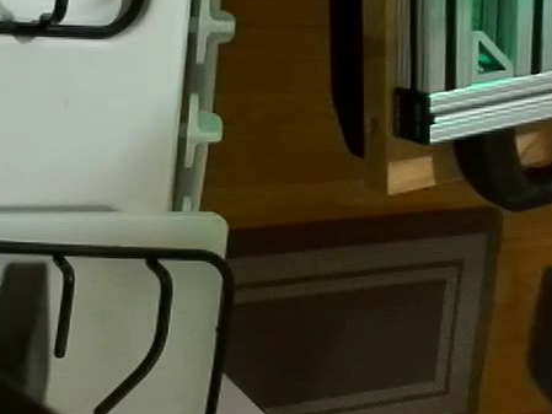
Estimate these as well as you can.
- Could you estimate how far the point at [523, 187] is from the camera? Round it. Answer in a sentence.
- The z-distance from the camera to the point at [523, 187] is 72 cm.
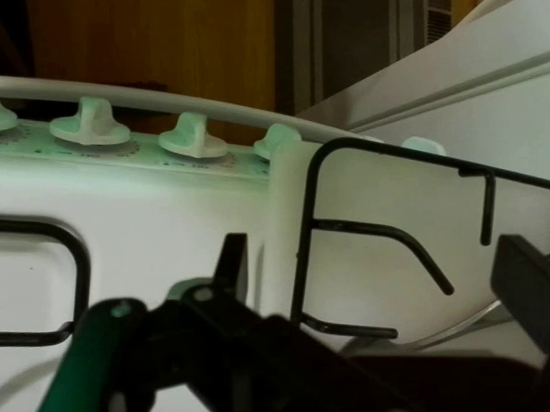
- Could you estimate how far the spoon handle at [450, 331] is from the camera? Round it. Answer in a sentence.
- The z-distance from the camera to the spoon handle at [450, 331] is 32 cm.
